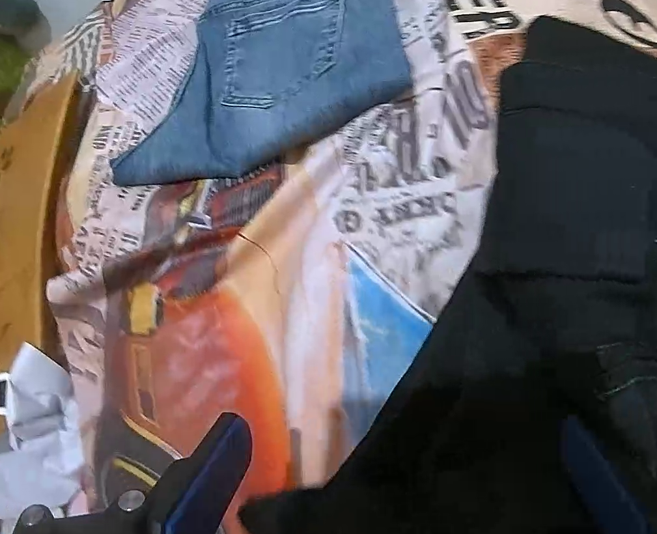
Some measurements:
Input: How far into the scene is the point at (316, 68), counting from the camera in cm?
Output: 27.4 cm
Input: Which lies at a shorter distance from the camera: the point at (301, 353) or the point at (329, 19)?
Output: The point at (301, 353)
Input: Looking at this photo, what's the depth of the point at (160, 299) in cm?
Output: 24.7 cm
Input: Judging from the image, how far is the point at (478, 417) from the point at (316, 68) in cm?
Output: 26.0 cm
Input: The point at (478, 417) nearer to the lens than the point at (206, 73)?
Output: Yes
Input: What distance is the point at (100, 285) from the camera at in cm?
Output: 25.1 cm
Input: Measure the point at (329, 19) to the point at (100, 285), straight line. (in cm)
Output: 26.8 cm
